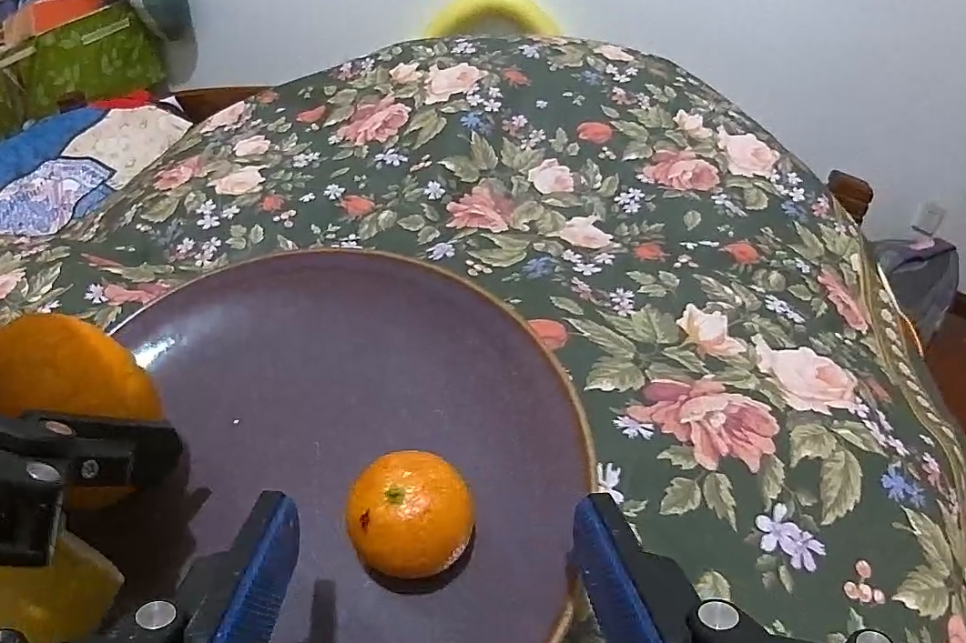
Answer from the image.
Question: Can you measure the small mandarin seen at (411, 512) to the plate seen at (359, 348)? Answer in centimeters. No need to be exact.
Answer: 8 cm.

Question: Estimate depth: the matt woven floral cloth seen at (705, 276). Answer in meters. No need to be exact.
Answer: 0.28 m.

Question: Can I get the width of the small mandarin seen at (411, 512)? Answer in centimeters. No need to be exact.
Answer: 3 cm.

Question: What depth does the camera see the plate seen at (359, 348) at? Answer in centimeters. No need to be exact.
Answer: 20 cm.

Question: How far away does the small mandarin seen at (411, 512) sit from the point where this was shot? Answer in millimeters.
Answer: 132 mm.

